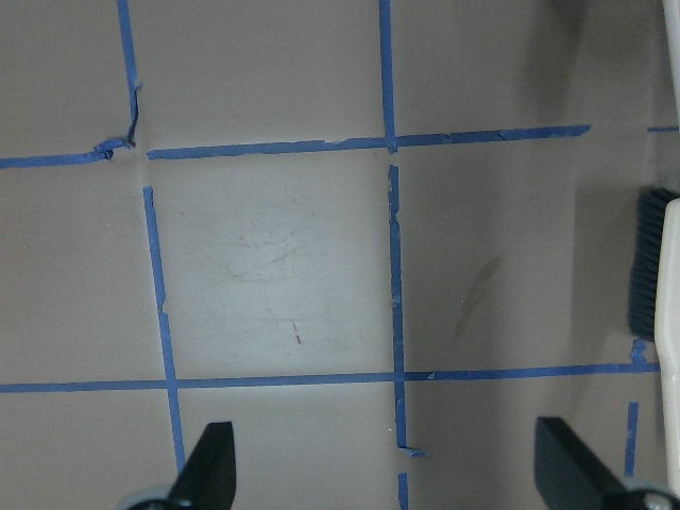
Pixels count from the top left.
distance camera point x=469, y=459
[a] 529 mm [b] 1651 mm [c] 934 mm [d] 2918 mm
Answer:
a
Determine whether point x=92, y=81 is located at a distance greater than 200 mm from the camera.
[a] Yes [b] No
Answer:
a
How far is point x=566, y=105 from where the picture was taken?
[a] 455 mm [b] 1023 mm [c] 682 mm [d] 1533 mm
Answer:
a
Guess how far point x=454, y=55 is from the lens.
[a] 952 mm [b] 450 mm [c] 2015 mm
Answer:
b
